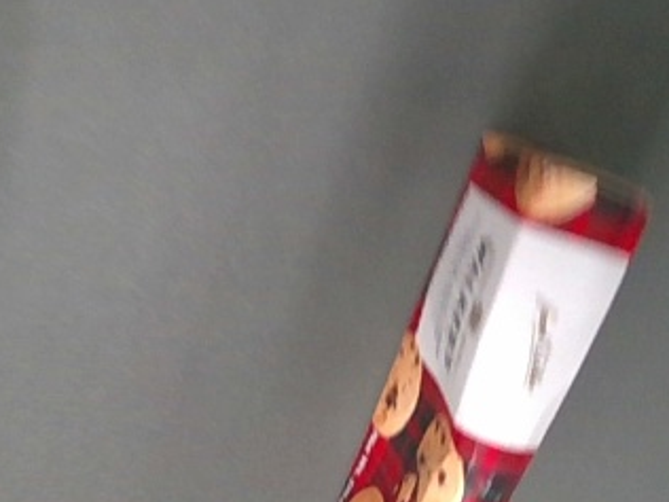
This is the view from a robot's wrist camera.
**Question:** Who is nearer to the camera, the red cookie box at (473, 431) or the point at (22, 85)? Return JSON.
**Answer:** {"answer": "red cookie box at (473, 431)"}

**Question:** From this vantage point, how far off is the point at (45, 24) (m)? Return JSON.
**Answer:** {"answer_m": 0.337}

**Question:** Estimate the distance from the camera to the point at (159, 369). Measure in m. Return JSON.
**Answer:** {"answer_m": 0.376}

**Question:** Estimate the real-world distance between the point at (45, 24) and the red cookie box at (473, 431). Measure in m. Return JSON.
**Answer:** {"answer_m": 0.231}

**Question:** how far between the point at (286, 30) and the point at (159, 369)
Measure in m. Return JSON.
**Answer:** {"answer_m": 0.159}

**Question:** How much is the distance from the point at (225, 348) to the point at (295, 126) (m)? Return JSON.
**Answer:** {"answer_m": 0.105}

**Question:** How far is the point at (623, 98) from where the picture was taken (m)? Return JSON.
**Answer:** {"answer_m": 0.347}

